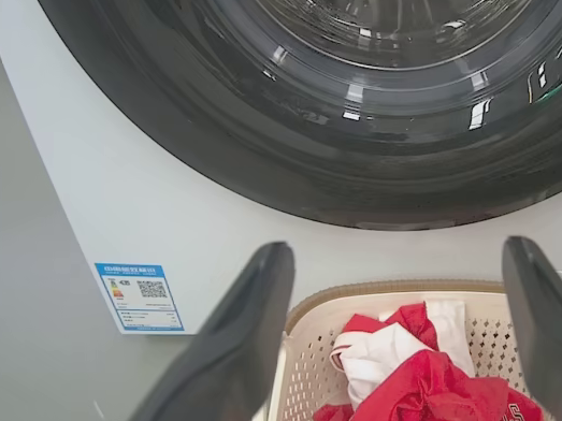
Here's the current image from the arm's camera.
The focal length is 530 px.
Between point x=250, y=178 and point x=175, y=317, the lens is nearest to point x=250, y=178.
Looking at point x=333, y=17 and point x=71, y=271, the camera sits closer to point x=333, y=17.
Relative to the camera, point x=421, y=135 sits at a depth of 0.438 m.
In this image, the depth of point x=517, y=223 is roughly 0.467 m.
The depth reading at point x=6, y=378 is 0.628 m.
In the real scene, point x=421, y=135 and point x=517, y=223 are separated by 0.133 m, point to point.
